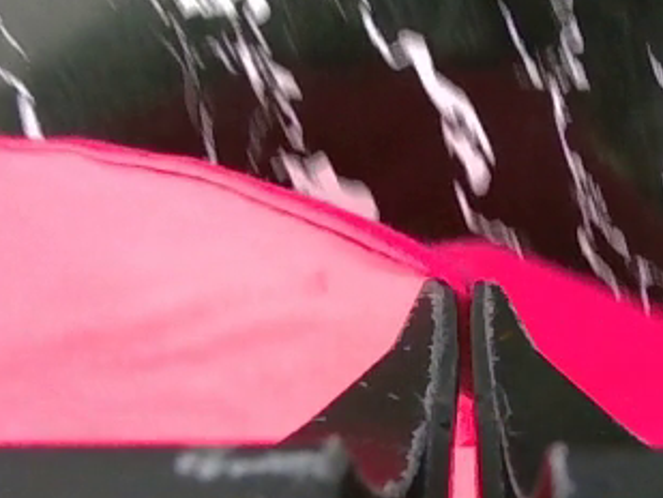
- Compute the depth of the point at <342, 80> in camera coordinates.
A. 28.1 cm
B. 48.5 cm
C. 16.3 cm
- A
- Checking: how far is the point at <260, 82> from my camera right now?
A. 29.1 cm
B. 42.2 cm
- A
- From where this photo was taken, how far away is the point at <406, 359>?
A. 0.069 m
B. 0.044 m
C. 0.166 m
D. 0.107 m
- D
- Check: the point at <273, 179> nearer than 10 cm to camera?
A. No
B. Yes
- A
